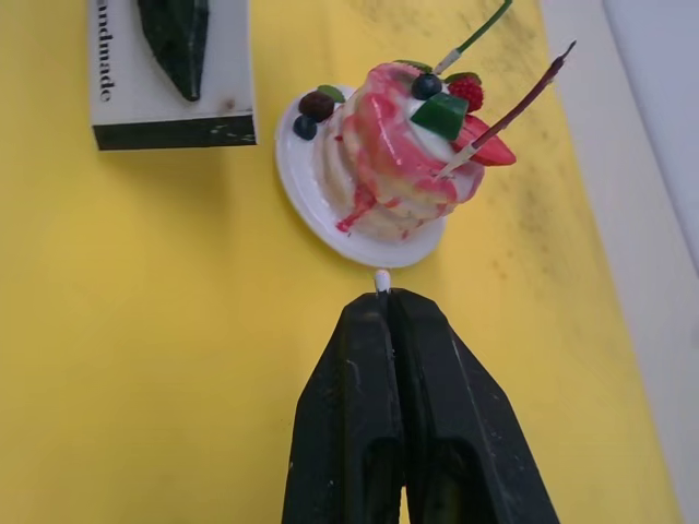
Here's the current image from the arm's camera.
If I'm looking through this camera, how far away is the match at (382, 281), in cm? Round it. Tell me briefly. Approximately 11 cm.
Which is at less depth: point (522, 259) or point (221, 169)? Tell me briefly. point (221, 169)
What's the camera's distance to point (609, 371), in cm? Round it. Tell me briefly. Approximately 35 cm.
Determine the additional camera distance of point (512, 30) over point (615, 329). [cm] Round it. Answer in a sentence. It's 10 cm deeper.
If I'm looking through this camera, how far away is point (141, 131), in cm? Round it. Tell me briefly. Roughly 17 cm.
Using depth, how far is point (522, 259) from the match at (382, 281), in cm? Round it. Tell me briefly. Somewhere around 27 cm.
